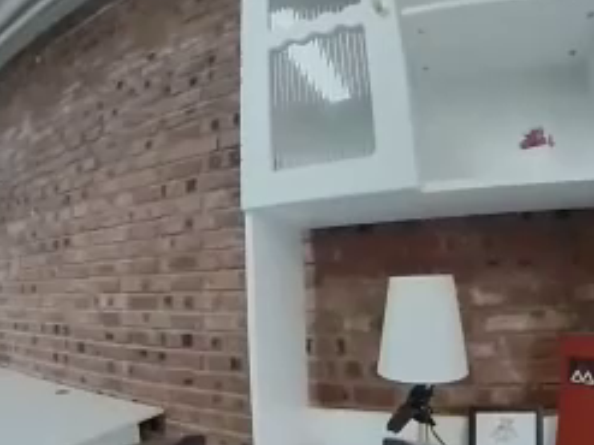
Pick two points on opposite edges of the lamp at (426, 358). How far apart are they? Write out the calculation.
Physical size: about 14.1 cm
Endpoints: (381, 358), (465, 358)
Size in the image = 465 - 381 = 84 px
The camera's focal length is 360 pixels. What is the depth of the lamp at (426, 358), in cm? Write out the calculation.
Depth = focal length * physical size / size in the image = 360 * 14.1 / 84 = 60.4 cm
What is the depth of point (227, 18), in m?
1.089
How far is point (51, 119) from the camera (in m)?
1.475
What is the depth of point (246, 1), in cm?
65.4
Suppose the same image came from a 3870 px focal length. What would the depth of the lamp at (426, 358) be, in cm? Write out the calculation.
Depth = focal length * physical size / size in the image = 3870 * 14.1 / 84 = 649.6 cm
